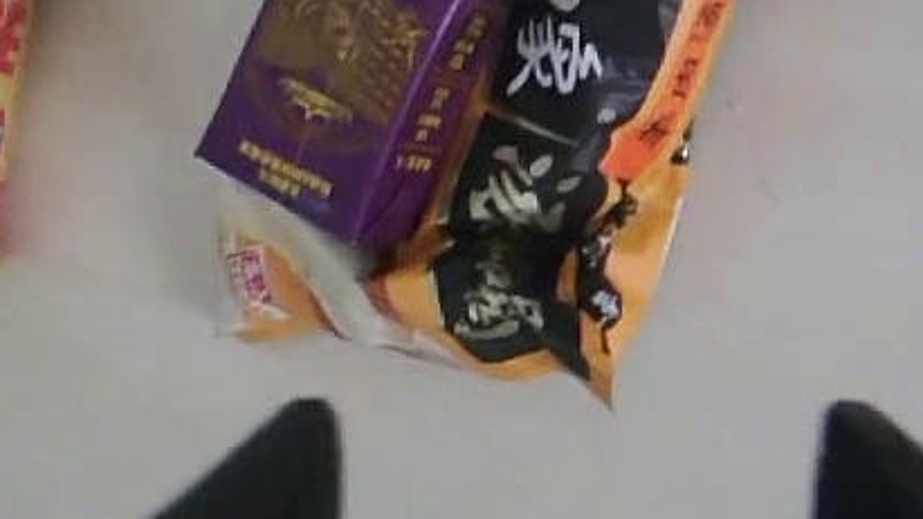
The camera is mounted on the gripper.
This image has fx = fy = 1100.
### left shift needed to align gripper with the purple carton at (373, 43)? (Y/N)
Y

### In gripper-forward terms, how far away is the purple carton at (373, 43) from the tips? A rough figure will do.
around 0.15 metres

